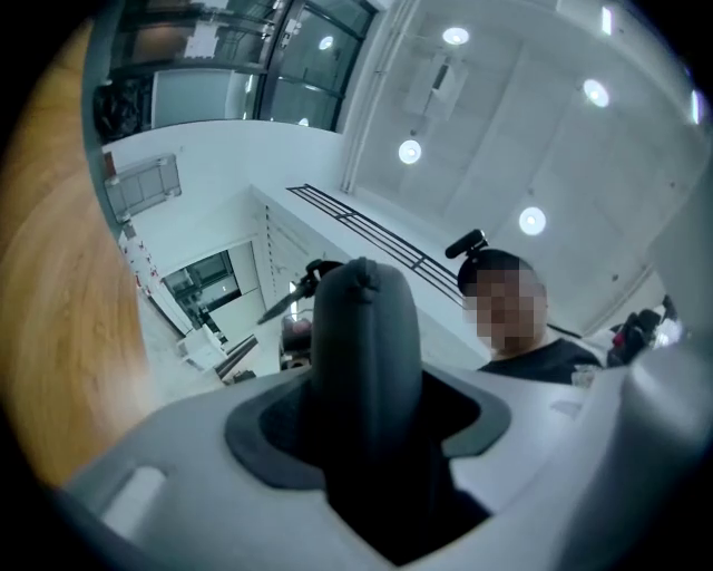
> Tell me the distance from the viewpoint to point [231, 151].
1.74 m
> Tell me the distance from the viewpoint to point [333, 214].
2.59 m
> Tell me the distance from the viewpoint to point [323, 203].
2.80 m
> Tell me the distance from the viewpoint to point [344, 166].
3.59 m
